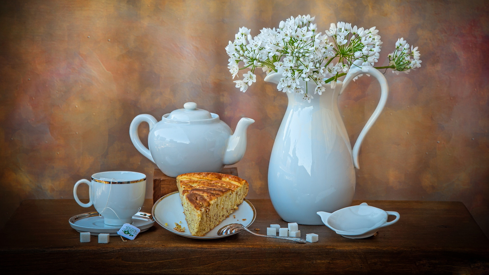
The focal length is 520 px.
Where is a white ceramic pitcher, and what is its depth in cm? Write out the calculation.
Pixel: (316, 153)
Edges: (295, 220), (352, 65)
Apparent size = √((352 - 295)² + (220 - 65)²) = 165 px
Actual size ≈ 26.3 cm
Distance from the camera = focal length · actual size / apparent size = 520 · 26.3 / 165 = 82.9 cm
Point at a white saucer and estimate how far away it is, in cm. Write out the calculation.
Pixel: (176, 214)
Edges: (152, 213), (254, 220)
Apparent size = √((254 - 152)² + (220 - 213)²) = 102 px
Actual size ≈ 16.3 cm
Distance from the camera = focal length · actual size / apparent size = 520 · 16.3 / 102 = 83.1 cm
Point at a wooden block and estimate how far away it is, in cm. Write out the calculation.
Pixel: (171, 182)
Edges: (153, 187), (237, 168)
Apparent size = √((237 - 153)² + (187 - 168)²) = 86 px
Actual size ≈ 15.3 cm
Distance from the camera = focal length · actual size / apparent size = 520 · 15.3 / 86 = 92.5 cm
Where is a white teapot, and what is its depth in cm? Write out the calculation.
Pixel: (190, 140)
Edges: (131, 138), (245, 143)
Apparent size = √((245 - 131)² + (143 - 138)²) = 114 px
Actual size ≈ 20.2 cm
Distance from the camera = focal length · actual size / apparent size = 520 · 20.2 / 114 = 92.1 cm
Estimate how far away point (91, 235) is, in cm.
79.3
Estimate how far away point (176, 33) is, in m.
1.088
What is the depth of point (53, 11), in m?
1.057
